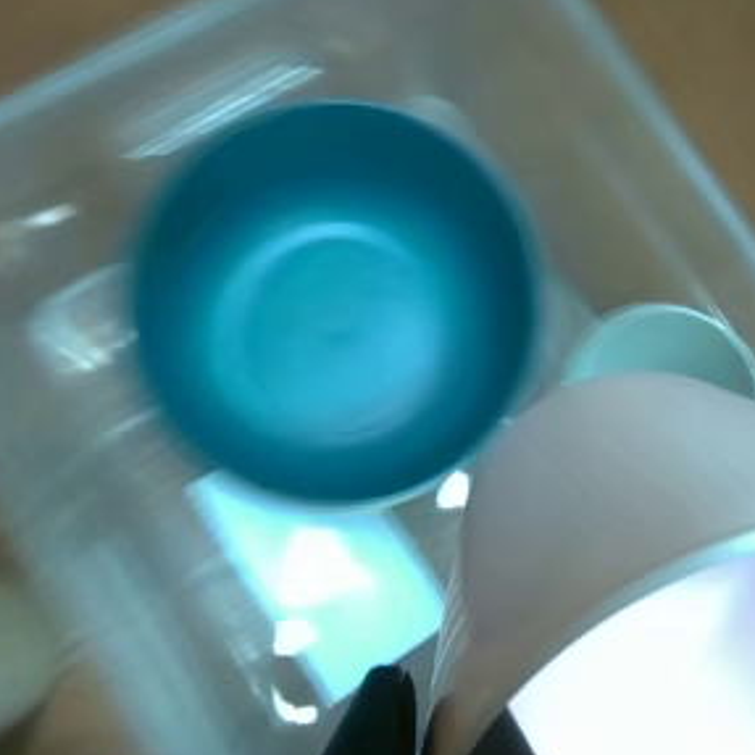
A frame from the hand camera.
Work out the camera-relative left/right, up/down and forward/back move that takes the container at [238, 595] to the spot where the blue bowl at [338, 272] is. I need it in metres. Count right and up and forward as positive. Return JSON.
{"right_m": 0.05, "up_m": 0.15, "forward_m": 0.00}
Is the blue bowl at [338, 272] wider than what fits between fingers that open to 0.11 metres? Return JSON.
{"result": true}
